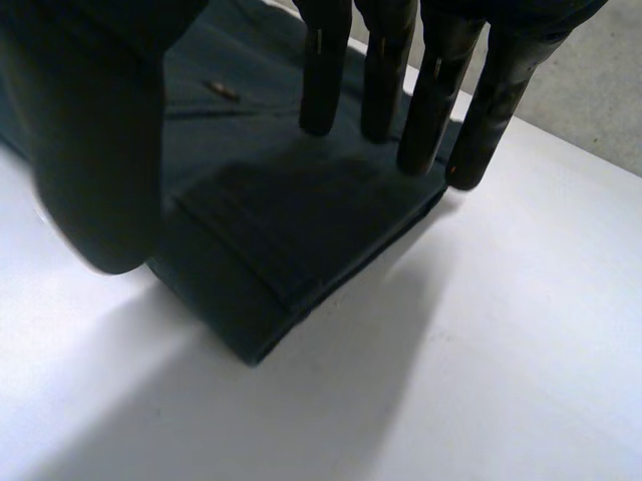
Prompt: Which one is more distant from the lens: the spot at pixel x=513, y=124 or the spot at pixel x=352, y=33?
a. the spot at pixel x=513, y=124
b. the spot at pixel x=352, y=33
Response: b. the spot at pixel x=352, y=33

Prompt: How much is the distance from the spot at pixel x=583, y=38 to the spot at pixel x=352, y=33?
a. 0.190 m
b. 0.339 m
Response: b. 0.339 m

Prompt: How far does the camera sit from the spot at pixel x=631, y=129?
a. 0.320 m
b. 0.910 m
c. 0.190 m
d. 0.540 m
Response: d. 0.540 m

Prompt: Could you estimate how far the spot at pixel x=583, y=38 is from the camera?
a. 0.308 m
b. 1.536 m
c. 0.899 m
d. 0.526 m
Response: d. 0.526 m

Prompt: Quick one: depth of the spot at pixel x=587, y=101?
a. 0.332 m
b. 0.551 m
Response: b. 0.551 m

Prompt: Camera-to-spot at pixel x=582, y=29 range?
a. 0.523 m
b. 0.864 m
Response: a. 0.523 m

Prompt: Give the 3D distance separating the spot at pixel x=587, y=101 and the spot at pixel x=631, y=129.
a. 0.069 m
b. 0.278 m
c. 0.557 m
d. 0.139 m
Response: a. 0.069 m

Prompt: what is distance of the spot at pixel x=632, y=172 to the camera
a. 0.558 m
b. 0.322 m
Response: a. 0.558 m

